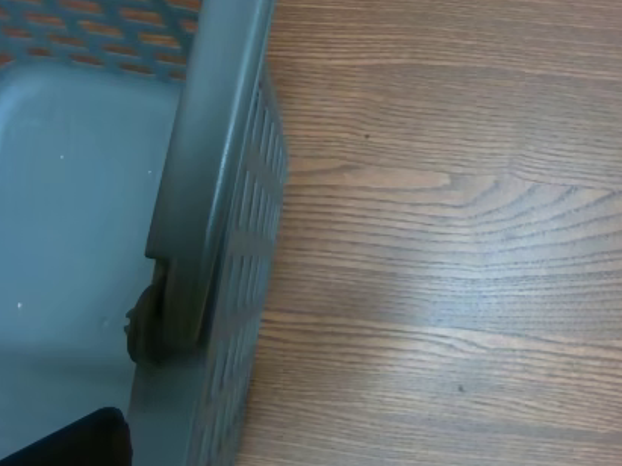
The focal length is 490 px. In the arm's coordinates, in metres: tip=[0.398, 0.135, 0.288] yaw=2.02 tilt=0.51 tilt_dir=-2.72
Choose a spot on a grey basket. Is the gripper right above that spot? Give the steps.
Grey basket: pixel (52, 77)
Going straight down, the gripper lands at: (374, 324)
Gap right in the image ≈ -0.258 m
Gap up in the image ≈ 0.191 m
Image right, in the arm's axes = (cos(yaw), sin(yaw)) = (cos(2.02), sin(2.02)) = (-0.434, 0.901)
Image up, in the arm's axes = (-sin(yaw), cos(yaw)) = (-0.901, -0.434)
Move = gap right * image right + gap up * image up = -0.258 * (-0.434, 0.901) + 0.191 * (-0.901, -0.434) = (-0.060, -0.315) m
Goal = tip + move = (0.398, 0.135) + (-0.060, -0.315) = (0.338, -0.180) m
Distance to move = sqrt((-0.060)^2 + (-0.315)^2) = 0.321 m
Lined up (within 0.02 m)? 0.321 >= 0.02, so no
